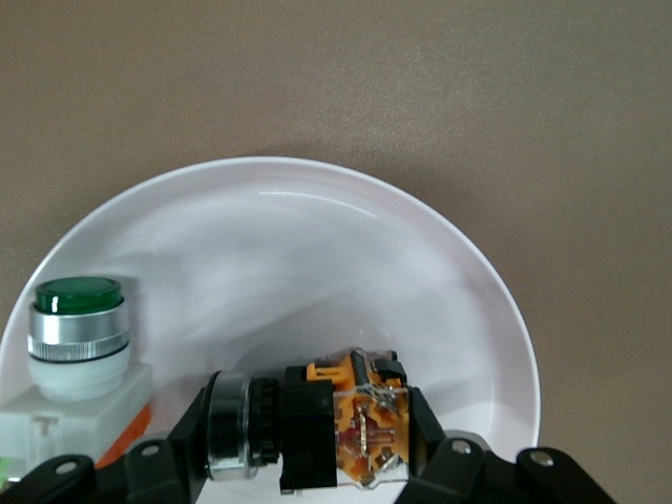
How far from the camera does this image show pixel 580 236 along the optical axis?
0.486 ft

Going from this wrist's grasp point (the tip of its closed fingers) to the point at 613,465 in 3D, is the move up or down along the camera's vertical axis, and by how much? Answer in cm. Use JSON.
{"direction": "down", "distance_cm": 2.8}

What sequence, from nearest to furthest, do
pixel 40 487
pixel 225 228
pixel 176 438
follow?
pixel 40 487 → pixel 176 438 → pixel 225 228

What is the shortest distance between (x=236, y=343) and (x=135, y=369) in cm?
3.6

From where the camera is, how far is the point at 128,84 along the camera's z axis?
0.438 ft

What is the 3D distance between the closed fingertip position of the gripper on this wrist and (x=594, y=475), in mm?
122

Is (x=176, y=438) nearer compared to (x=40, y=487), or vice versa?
(x=40, y=487)

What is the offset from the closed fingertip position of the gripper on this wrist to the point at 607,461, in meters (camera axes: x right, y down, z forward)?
(0.122, 0.026, 0.002)

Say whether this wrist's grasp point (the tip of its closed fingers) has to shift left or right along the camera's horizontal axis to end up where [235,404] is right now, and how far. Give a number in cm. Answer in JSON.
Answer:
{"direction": "left", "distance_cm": 2.1}

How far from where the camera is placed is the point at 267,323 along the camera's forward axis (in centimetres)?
14.9

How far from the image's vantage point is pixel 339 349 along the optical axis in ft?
0.50

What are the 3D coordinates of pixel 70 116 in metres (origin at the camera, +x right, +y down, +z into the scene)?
(-0.090, -0.046, 0.135)

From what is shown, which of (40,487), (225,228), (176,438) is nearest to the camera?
(40,487)

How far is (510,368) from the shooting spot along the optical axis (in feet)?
0.48

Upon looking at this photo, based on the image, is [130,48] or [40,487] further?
[130,48]

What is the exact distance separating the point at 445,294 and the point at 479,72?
0.08m

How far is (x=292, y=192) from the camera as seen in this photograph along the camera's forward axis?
138mm

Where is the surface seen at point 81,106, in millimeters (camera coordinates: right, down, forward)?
(-86, -49, 134)

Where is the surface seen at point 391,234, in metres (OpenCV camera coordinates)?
(0.018, -0.007, 0.142)

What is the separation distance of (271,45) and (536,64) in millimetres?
89

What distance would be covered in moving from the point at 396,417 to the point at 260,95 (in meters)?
0.11

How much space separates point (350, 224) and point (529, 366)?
0.08m

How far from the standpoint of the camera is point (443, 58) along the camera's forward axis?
13.5cm

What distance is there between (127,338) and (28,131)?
3.05 inches

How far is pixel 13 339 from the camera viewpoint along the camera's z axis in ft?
0.41

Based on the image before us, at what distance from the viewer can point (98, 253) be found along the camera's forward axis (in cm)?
13.3

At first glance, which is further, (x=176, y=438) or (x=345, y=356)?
(x=345, y=356)
